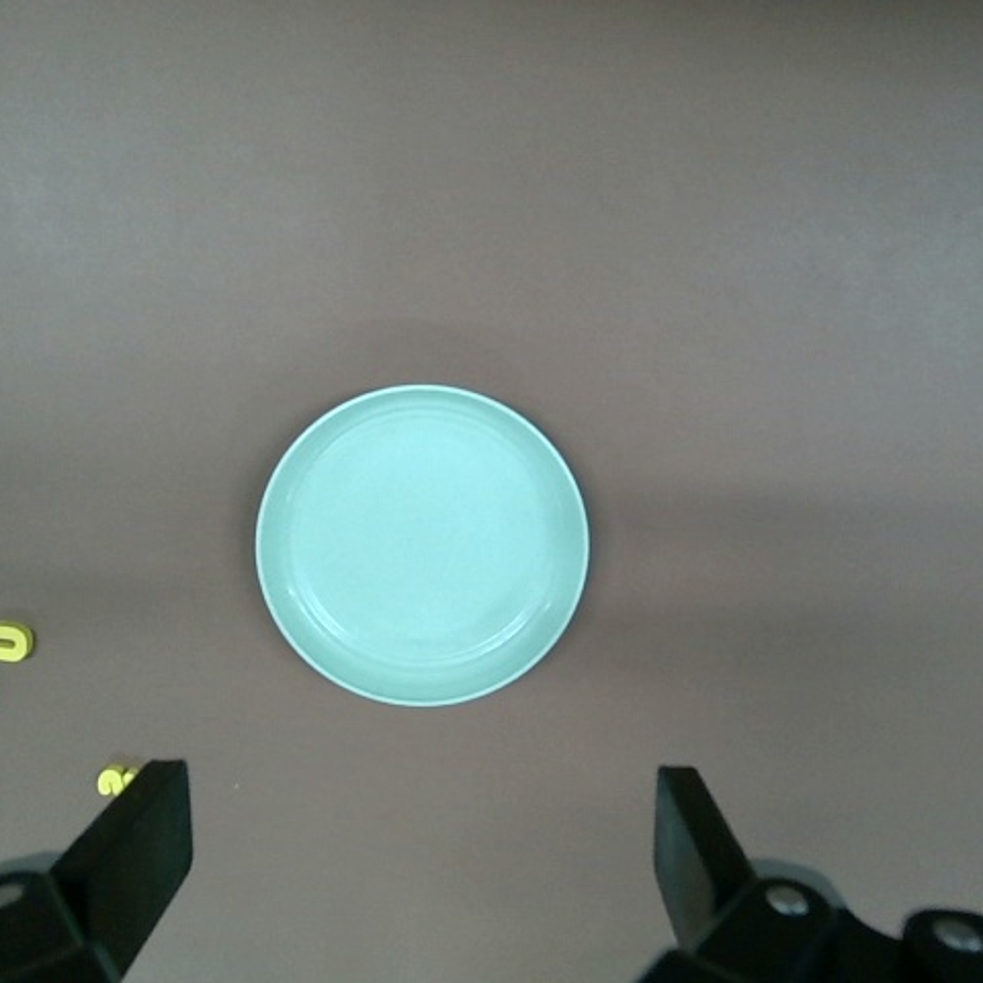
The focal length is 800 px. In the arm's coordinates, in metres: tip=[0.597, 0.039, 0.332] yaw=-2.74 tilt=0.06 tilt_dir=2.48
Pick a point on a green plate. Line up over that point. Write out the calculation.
Green plate: at (422, 545)
Where the gripper would land: (443, 501)
Offset right in the picture ≈ -0.013 m
Offset up in the picture ≈ -0.027 m
Picture right, in the arm's axes = (cos(yaw), sin(yaw)) = (cos(-2.74), sin(-2.74)) = (-0.920, -0.391)
Picture up, in the arm's axes = (-sin(yaw), cos(yaw)) = (0.391, -0.920)
Move = offset right × picture right + offset up × picture up = -0.013 × (-0.920, -0.391) + (-0.027) × (0.391, -0.920) = (0.001, 0.030) m
New position = tip + move = (0.597, 0.039) + (0.001, 0.030) = (0.598, 0.069) m
Length of the move = √(0.001² + 0.030²) = 0.030 m
Lined up to begin with (within 0.02 m)? 0.030 ≥ 0.02, so no
